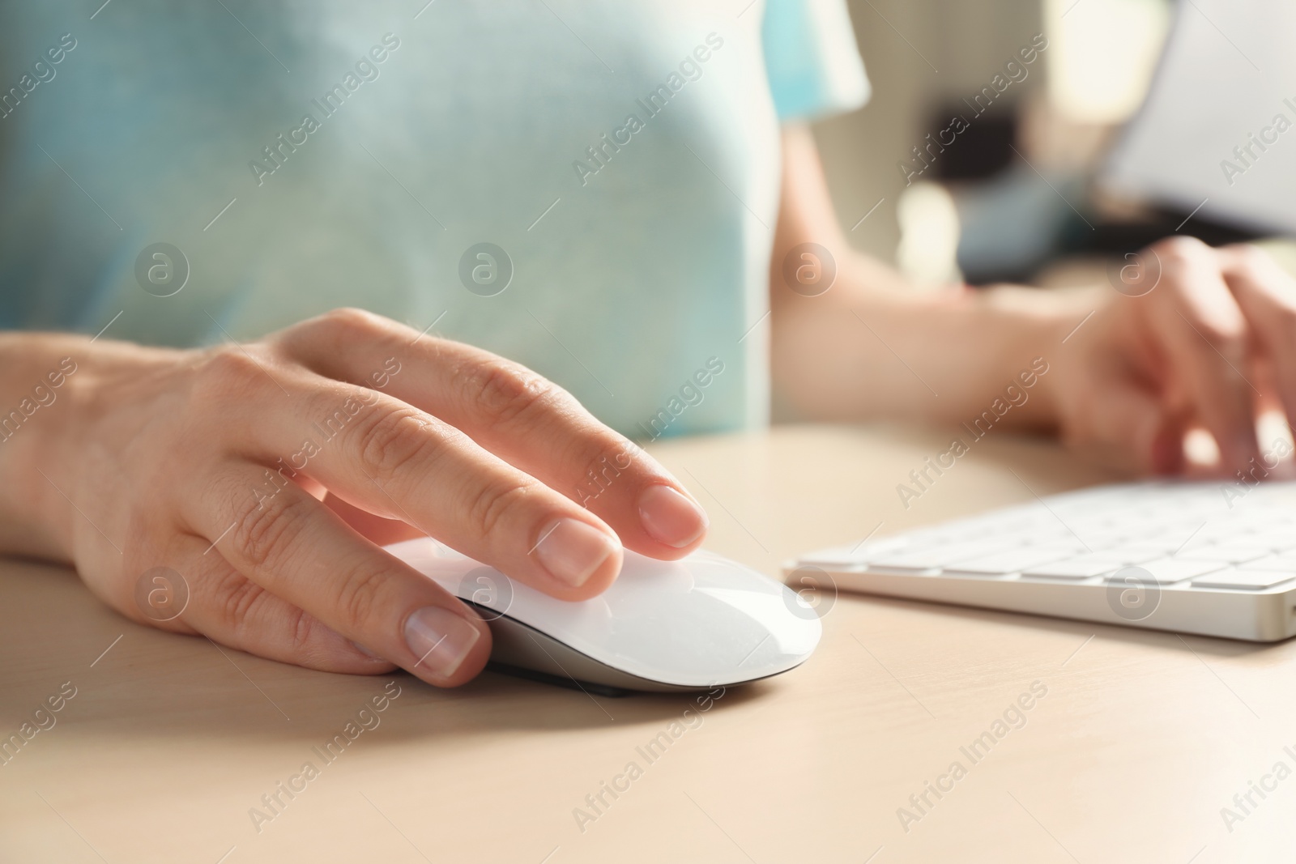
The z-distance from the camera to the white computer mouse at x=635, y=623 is 31.7 cm.
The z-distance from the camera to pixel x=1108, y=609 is 35.8 cm.
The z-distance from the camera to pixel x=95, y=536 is 39.1 cm.
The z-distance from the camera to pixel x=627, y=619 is 31.8 cm.
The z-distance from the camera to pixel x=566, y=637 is 31.6 cm.
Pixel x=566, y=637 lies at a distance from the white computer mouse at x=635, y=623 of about 1.5 cm.
